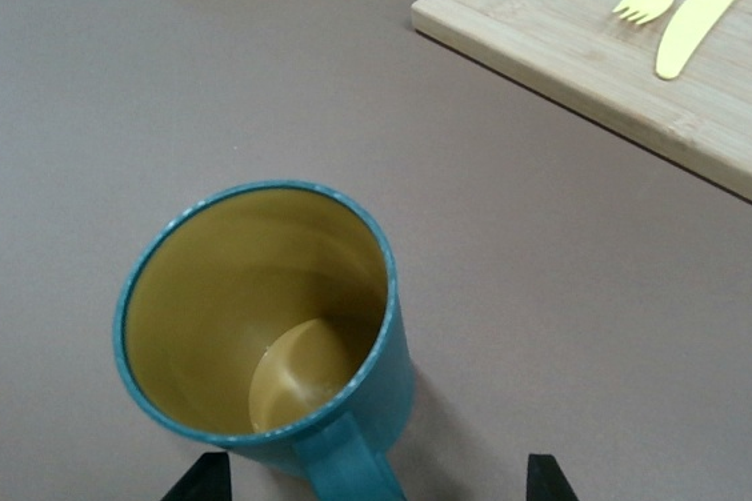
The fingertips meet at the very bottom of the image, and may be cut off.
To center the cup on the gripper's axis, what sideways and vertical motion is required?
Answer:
Left 2.1 inches; up 1.6 inches.
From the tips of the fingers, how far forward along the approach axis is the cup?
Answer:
2.7 inches.
